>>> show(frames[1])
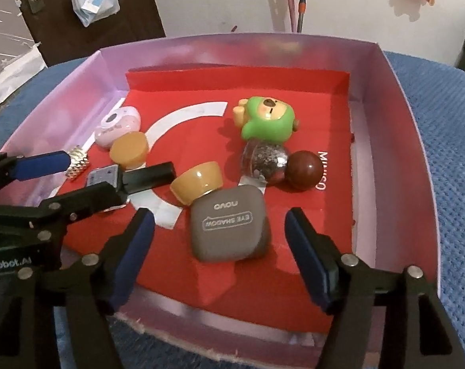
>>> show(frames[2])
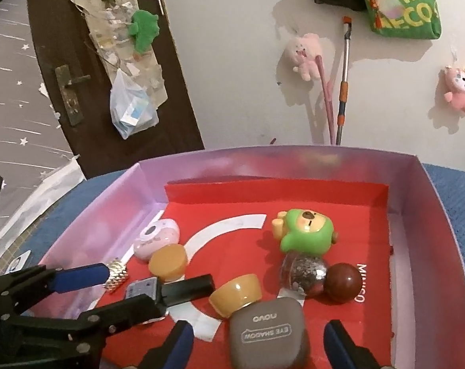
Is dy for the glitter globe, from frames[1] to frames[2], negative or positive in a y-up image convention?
negative
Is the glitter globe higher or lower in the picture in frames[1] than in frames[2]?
higher
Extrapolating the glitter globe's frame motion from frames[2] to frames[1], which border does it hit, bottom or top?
top
